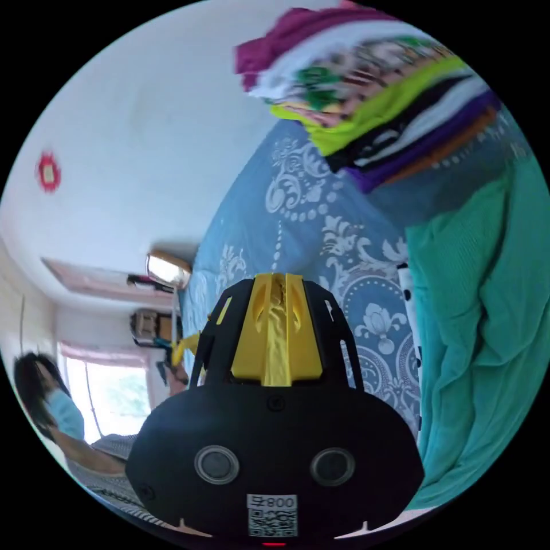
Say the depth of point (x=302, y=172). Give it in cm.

36.9 cm.

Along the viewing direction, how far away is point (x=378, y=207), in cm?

21.6 cm.

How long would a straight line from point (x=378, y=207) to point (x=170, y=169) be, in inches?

36.9 in.

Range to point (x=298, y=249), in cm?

35.6 cm.

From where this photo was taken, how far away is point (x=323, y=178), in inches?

12.3 in.

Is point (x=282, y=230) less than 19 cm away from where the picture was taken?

No.

